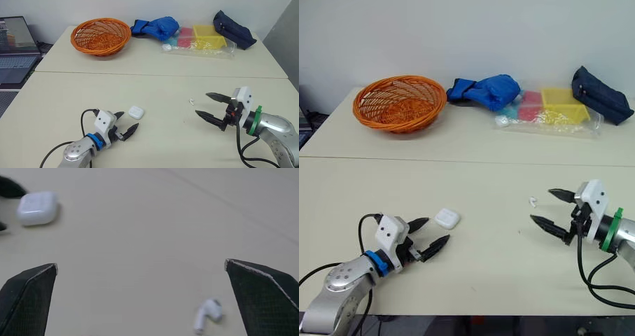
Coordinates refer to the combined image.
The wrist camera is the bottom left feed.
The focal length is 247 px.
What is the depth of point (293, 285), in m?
0.071
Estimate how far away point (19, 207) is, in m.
0.286
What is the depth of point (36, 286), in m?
0.079
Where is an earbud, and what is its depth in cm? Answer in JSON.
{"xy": [208, 313], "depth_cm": 18.1}
